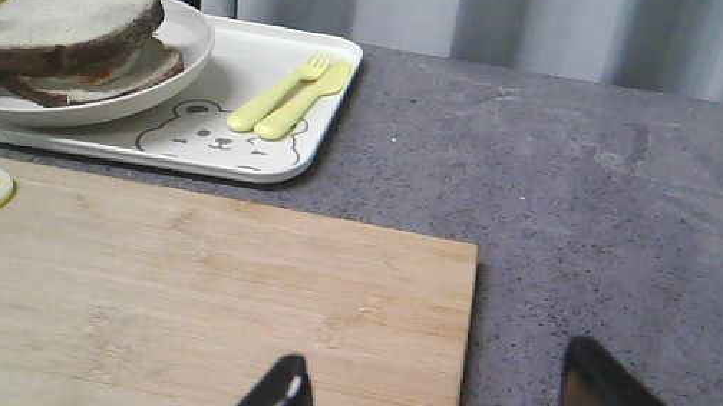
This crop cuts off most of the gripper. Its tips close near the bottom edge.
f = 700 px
Query: Does the wooden cutting board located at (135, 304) sit on the left-hand side of the gripper in this picture? Yes or no?
Result: yes
Query: How far do I shift left or right to line up with the white tray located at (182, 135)? Use metres.
Result: left by 0.19 m
